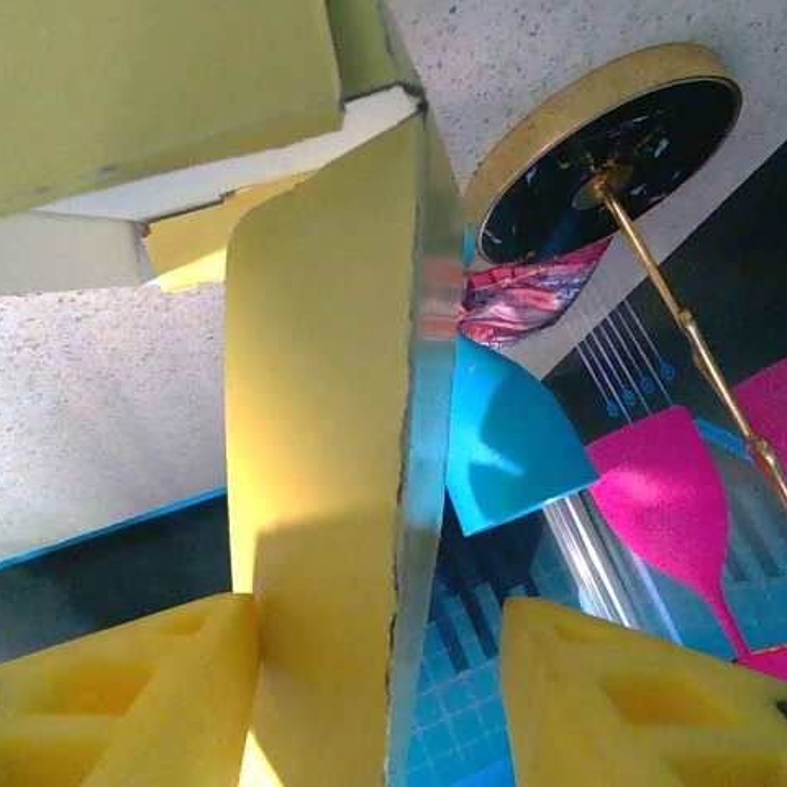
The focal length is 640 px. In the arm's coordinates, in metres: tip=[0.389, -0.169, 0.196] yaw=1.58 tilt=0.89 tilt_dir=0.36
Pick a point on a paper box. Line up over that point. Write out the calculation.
Paper box: pixel (323, 412)
Spot straight below the gripper: (379, 627)
Gap right in the picture ~ 0.004 m
Gap up in the picture ~ 0.020 m
Picture right, in the arm's axes = (cos(yaw), sin(yaw)) = (cos(1.58), sin(1.58)) = (-0.009, 1.000)
Picture up, in the arm's axes = (-sin(yaw), cos(yaw)) = (-1.000, -0.009)
Move = gap right * picture right + gap up * picture up = 0.004 * (-0.009, 1.000) + 0.020 * (-1.000, -0.009) = (-0.020, 0.004) m
Target = tip + move = (0.389, -0.169) + (-0.020, 0.004) = (0.369, -0.165) m
Length of the move = sqrt((-0.020)**2 + 0.004**2) = 0.02040 m
Lined up to begin with (within 0.02 m)? 0.02040 >= 0.02, so no
